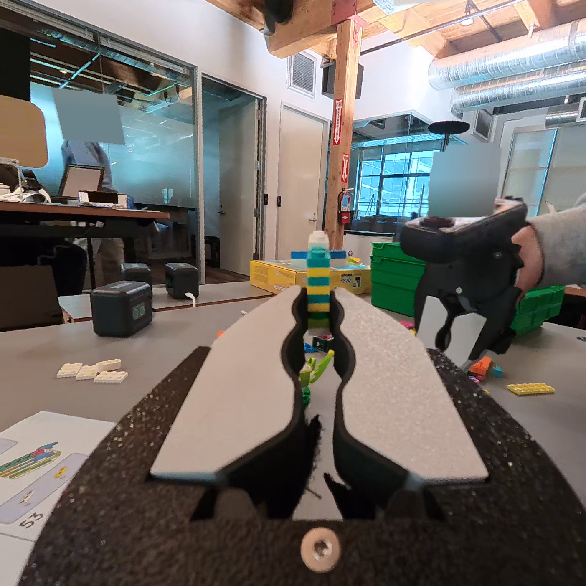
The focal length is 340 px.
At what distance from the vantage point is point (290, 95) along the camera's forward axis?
4875 millimetres

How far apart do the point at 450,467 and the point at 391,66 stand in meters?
5.801

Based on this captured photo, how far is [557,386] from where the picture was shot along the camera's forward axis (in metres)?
0.350

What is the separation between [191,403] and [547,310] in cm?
65.6

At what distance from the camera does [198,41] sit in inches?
156.30

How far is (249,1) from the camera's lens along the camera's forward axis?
4.167 metres

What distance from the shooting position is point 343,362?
0.334 ft

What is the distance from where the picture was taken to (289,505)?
0.185 metres

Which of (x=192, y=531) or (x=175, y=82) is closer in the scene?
(x=192, y=531)

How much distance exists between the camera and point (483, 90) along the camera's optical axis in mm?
4843

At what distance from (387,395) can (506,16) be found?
234.36 inches

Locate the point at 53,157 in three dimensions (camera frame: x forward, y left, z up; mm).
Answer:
(3370, 2160, 1204)

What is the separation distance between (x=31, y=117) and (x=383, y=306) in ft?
5.109

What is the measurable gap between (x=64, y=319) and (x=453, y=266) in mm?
569

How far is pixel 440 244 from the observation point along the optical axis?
22.6 centimetres

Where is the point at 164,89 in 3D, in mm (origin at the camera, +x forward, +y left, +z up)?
(3912, 1340, 2139)

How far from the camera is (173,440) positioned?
0.226 feet

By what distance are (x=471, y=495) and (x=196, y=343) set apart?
0.410 m

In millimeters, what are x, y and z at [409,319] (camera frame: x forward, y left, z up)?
(609, -222, -54)
